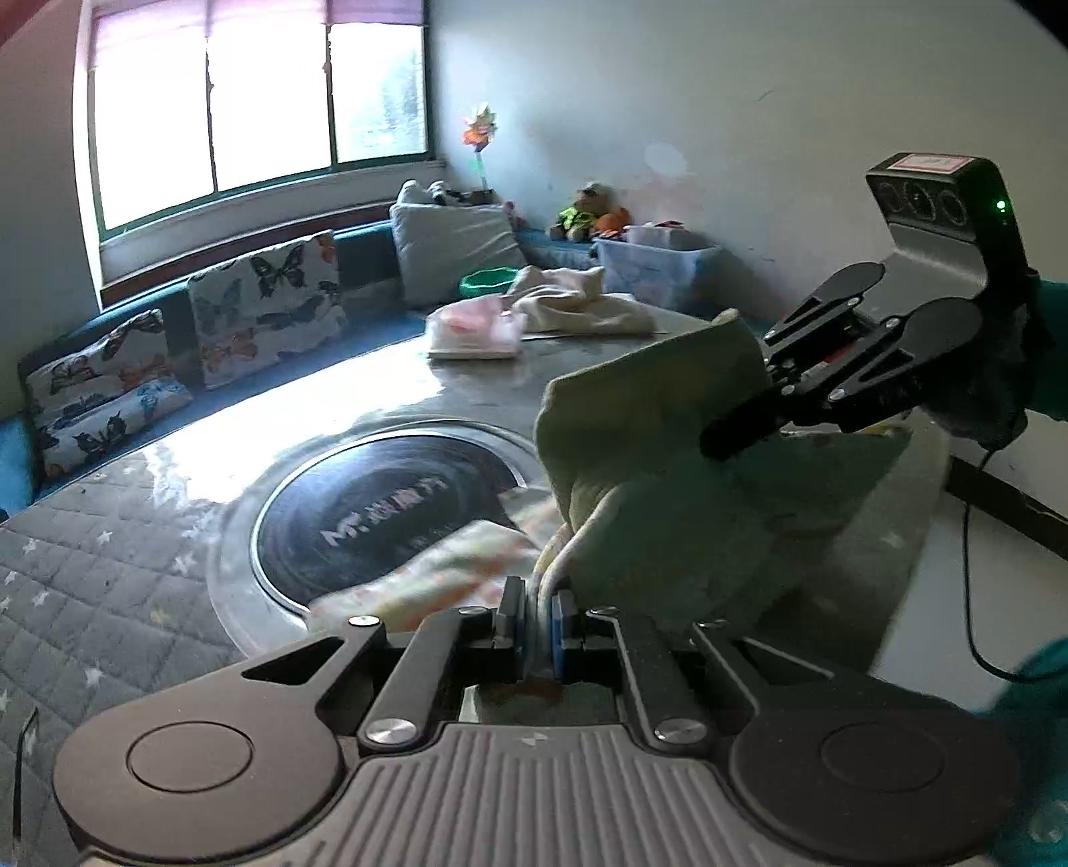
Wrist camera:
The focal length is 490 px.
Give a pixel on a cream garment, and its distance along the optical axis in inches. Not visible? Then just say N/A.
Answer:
(581, 311), 29.5 inches
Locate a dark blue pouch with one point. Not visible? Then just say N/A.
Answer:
N/A
